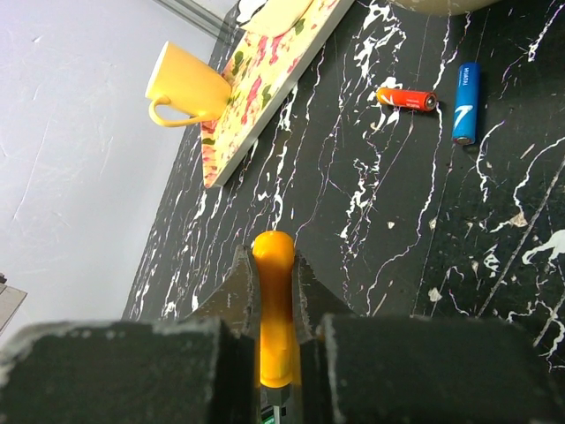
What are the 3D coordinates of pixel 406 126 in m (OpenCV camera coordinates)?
(0.074, -0.055, 0.212)

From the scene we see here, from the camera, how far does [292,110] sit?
34.1 centimetres

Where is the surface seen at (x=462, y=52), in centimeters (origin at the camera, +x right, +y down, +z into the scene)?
(10.0, -9.3, 19.5)

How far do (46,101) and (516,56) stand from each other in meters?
0.692

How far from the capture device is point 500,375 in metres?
0.035

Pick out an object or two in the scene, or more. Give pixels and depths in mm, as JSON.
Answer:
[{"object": "orange battery", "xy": [406, 98], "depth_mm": 205}, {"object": "screwdriver", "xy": [275, 309], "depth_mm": 126}]

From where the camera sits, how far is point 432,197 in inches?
7.16

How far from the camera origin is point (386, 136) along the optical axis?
22.4 centimetres

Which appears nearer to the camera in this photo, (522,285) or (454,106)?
(522,285)

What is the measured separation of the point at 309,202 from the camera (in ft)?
0.888

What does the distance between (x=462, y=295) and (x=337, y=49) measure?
0.241 m

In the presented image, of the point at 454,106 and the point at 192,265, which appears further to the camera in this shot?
the point at 192,265

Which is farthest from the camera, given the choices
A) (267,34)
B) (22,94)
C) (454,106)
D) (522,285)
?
(22,94)

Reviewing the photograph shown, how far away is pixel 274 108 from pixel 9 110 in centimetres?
49.7

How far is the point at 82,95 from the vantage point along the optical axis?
62.3cm

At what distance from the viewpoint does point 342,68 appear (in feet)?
0.954

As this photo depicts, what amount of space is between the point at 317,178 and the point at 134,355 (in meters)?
0.244

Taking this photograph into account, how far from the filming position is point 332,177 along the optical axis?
10.13 inches
